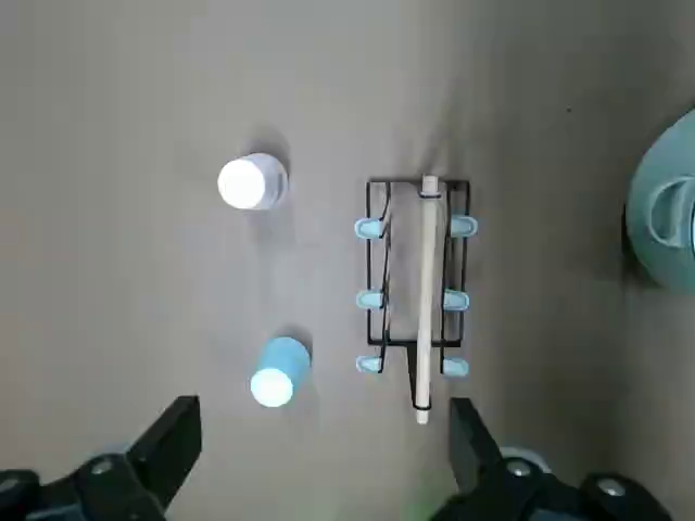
Prompt: The point at (419,411) or the point at (160,177), which one's closer? Reply in plain English.
Response: Depth-wise, of the point at (160,177) and the point at (419,411), the nearer is the point at (419,411).

Prompt: Estimate depth: the point at (513,205). Roughly is fine. Reply in plain English.
Response: The distance between the camera and the point at (513,205) comes out to 548 millimetres.

Prompt: Work out how far the point at (147,186) is from the camera's viewpoint. Roughly is fine. Reply in plain English.
Response: Looking through the camera, the point at (147,186) is about 581 millimetres away.

